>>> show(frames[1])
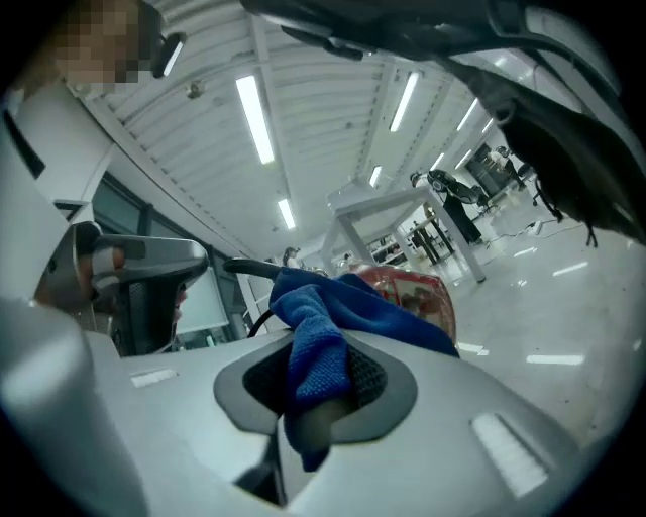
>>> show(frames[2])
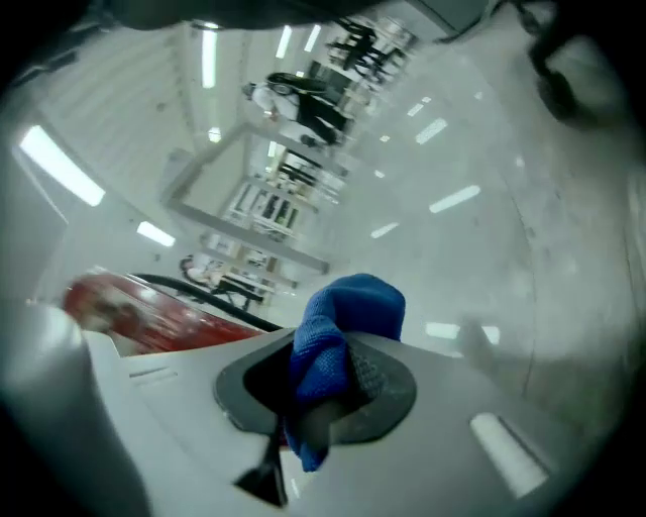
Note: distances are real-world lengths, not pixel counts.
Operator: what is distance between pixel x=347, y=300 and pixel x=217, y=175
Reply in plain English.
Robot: 3.3 ft
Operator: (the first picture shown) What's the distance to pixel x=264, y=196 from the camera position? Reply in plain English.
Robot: The depth is 9.6 ft.
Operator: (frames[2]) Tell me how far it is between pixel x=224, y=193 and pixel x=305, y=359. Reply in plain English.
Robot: 4.0 ft
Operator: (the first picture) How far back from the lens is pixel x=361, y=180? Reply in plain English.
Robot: The camera is 2.9 ft from pixel x=361, y=180.
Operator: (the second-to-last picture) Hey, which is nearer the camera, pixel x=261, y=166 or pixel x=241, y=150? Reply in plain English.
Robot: Pixel x=241, y=150 is closer.
